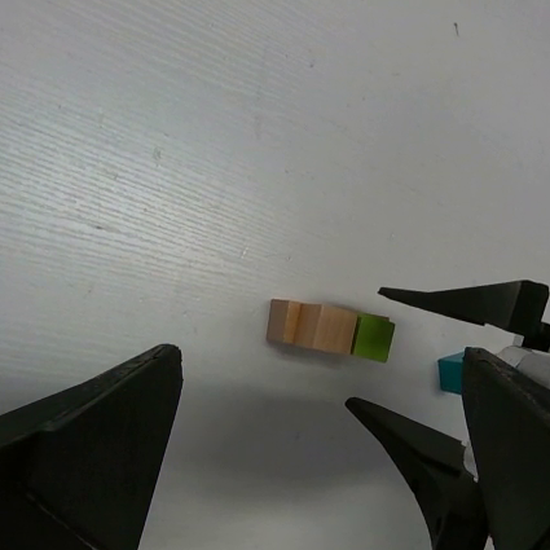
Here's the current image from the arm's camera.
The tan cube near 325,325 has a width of 33 mm.
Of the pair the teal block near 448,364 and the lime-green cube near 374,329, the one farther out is the teal block.
